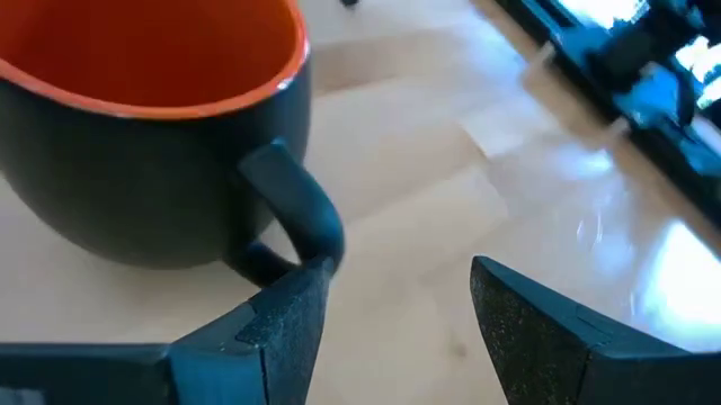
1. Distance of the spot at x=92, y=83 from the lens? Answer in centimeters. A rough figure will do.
Around 14 centimeters.
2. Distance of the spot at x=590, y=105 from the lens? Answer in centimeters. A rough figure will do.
Around 38 centimeters.
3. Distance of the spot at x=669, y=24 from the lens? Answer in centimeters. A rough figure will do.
Around 32 centimeters.
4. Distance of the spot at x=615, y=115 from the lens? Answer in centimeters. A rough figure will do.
Around 37 centimeters.
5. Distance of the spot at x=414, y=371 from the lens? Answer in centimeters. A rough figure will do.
Around 19 centimeters.
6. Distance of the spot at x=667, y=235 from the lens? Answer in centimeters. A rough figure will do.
Around 32 centimeters.
